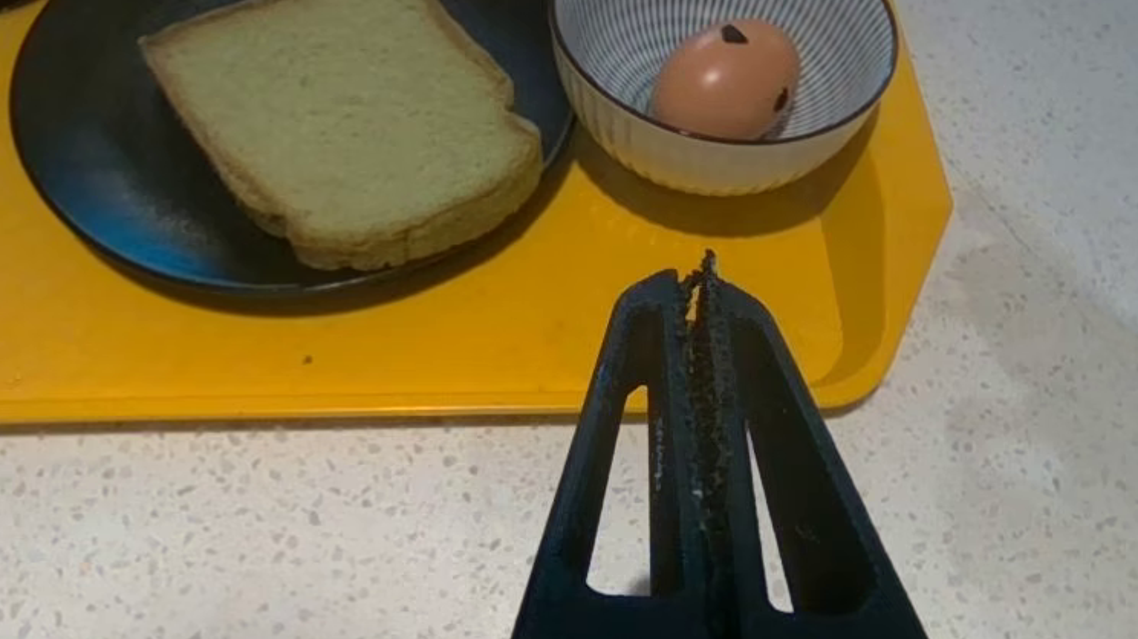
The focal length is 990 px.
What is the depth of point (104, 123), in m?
0.342
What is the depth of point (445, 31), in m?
0.342
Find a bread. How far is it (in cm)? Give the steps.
Position in the image: (332, 84)
Endpoints: (225, 183), (480, 47)
Apparent size = sqrt((480 - 225)^2 + (183 - 47)^2) = 289 px
True size: about 9.7 cm
Depth = focal length * true size / apparent size = 990 * 9.7 / 289 = 33.2 cm
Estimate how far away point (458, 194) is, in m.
0.317
